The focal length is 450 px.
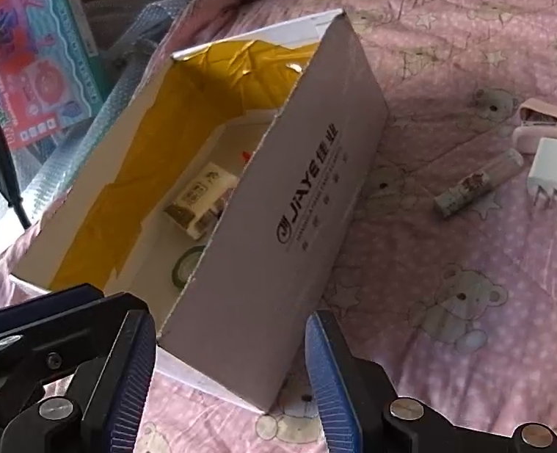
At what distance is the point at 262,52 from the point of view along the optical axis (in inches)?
16.96

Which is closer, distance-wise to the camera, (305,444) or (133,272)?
(305,444)

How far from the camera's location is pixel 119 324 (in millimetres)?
134

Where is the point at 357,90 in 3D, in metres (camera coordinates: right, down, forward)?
(0.068, -0.113, 0.367)

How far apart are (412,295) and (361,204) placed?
0.10 meters

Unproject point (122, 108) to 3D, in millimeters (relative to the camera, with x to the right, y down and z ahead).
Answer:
(-274, -209, 748)

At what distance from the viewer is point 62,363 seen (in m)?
0.12

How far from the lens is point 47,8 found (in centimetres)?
71.5

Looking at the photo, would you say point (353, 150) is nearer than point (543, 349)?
No

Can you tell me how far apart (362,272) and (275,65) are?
0.760 feet

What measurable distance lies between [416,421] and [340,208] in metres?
0.28

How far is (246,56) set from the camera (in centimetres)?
44.0

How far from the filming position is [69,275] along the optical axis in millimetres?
398

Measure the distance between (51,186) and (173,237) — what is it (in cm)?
42.4

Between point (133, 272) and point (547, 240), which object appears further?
point (133, 272)

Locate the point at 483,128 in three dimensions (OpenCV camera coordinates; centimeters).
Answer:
(18.1, -8.3, 36.2)

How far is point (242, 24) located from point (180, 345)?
628mm

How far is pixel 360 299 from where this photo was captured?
0.32 metres

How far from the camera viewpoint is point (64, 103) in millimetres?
795

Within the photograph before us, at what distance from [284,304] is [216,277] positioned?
71 millimetres

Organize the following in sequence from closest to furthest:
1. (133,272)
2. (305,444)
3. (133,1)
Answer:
(305,444) < (133,272) < (133,1)

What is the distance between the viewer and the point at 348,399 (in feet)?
0.28

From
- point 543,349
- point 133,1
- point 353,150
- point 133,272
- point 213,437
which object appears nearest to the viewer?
point 543,349
